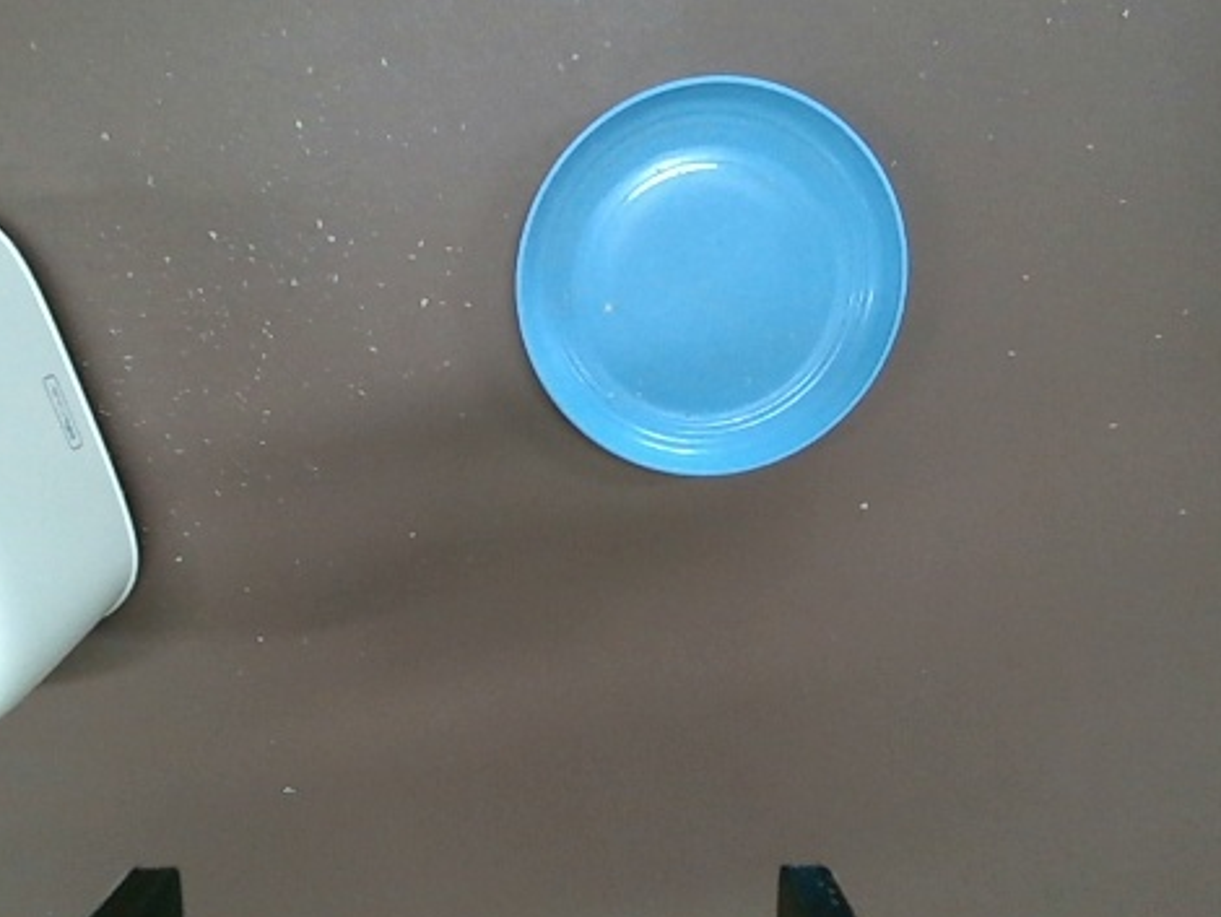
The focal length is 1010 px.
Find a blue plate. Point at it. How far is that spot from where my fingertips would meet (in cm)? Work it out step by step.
Where the fingertips would meet: at (486, 887), depth ~ 16.4 cm
Blue plate: at (710, 255), depth ~ 51.7 cm
Forward = object depth - fingertip depth = 51.7 - 16.4 = 35.3 cm
Right of the fingertips ~ 9.3 cm
Down from the fingertips ~ -19.2 cm
Distance = sqrt(forward**2 + right**2 + down**2) = sqrt(35.3**2 + 9.3**2 + (-19.2)**2) = 41.2 cm
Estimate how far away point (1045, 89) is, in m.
0.51
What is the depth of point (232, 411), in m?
0.54
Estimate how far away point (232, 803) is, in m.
0.61
